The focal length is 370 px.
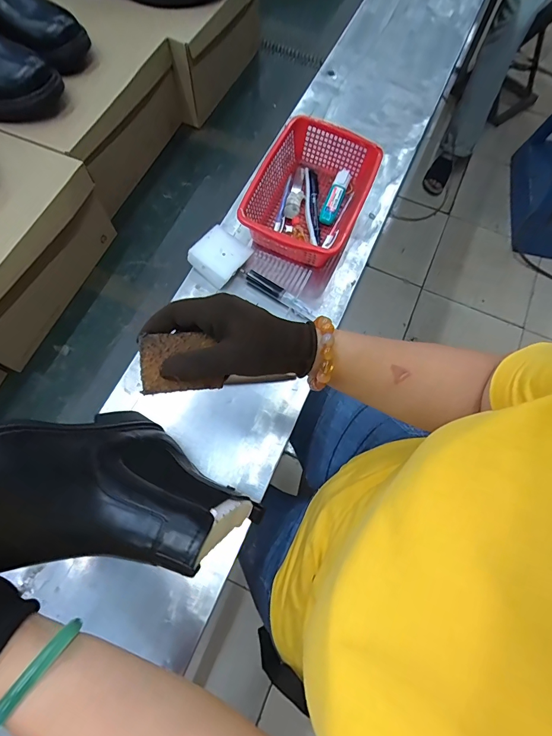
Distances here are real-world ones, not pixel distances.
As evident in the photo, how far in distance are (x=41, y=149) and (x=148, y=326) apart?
1.145ft

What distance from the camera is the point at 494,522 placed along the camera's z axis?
7.91 inches

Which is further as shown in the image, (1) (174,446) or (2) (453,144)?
(2) (453,144)

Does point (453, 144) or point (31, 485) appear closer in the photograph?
point (31, 485)

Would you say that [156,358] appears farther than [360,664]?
Yes

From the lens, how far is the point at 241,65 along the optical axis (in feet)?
2.19

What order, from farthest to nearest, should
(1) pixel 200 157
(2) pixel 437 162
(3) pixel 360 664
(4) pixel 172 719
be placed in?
(2) pixel 437 162 → (1) pixel 200 157 → (4) pixel 172 719 → (3) pixel 360 664

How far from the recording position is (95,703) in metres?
0.24

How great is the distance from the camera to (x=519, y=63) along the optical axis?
1813mm

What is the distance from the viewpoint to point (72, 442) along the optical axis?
1.004 ft

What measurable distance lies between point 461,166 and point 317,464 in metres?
1.63

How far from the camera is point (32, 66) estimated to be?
453 mm

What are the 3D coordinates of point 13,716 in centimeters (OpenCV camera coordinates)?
(-15.5, 20.5, 22.0)

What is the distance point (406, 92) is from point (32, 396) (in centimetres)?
84.1

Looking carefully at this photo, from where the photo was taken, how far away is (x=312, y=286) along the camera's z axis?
544mm

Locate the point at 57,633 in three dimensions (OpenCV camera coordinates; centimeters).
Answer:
(-14.9, 18.2, 25.5)

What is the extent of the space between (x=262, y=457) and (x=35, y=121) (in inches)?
20.58

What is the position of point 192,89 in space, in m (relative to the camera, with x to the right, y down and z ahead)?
(-0.136, -0.449, 0.603)

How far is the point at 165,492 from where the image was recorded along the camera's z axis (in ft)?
1.05

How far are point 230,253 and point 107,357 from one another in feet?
0.73

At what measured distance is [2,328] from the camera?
1.584ft

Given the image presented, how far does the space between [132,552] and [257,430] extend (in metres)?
0.22

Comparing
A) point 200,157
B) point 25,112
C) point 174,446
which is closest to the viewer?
point 174,446
